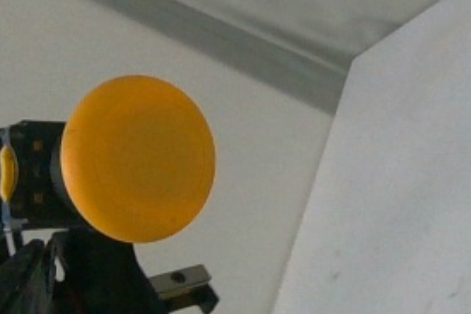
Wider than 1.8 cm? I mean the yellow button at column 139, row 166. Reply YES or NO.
YES
